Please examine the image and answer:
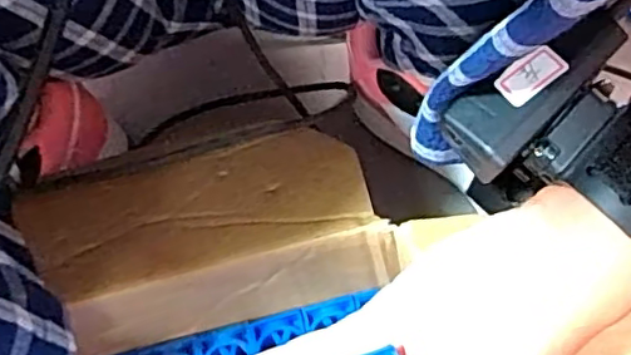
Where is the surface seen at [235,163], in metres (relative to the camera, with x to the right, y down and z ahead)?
(-0.037, -0.007, 0.369)

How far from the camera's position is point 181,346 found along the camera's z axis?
1.163ft

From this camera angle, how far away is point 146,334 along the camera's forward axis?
1.147 feet

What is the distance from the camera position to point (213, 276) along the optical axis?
1.073ft

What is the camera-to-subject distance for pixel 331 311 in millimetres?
352

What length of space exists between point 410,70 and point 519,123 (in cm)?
12.9

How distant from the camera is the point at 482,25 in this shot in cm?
27.0

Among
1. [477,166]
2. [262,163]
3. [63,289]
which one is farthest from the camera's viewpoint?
[262,163]

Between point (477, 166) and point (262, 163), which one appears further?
point (262, 163)

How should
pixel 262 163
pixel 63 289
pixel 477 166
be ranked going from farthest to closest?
1. pixel 262 163
2. pixel 63 289
3. pixel 477 166

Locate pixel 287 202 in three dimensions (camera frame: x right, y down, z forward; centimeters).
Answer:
(-1.1, 1.2, 34.0)

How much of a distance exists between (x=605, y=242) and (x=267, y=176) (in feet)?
0.608

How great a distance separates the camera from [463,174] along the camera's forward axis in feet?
1.276

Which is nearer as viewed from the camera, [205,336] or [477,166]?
[477,166]

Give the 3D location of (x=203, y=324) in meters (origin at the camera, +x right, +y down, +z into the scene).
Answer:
(-0.050, 0.069, 0.354)

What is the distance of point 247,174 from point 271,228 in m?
0.043

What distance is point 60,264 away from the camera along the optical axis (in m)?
0.335

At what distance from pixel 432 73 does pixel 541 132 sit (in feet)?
0.407

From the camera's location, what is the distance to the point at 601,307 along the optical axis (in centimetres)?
20.8

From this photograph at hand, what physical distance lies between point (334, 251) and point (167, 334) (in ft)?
0.294

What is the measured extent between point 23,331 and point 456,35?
0.637 ft

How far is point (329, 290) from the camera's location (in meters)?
0.345
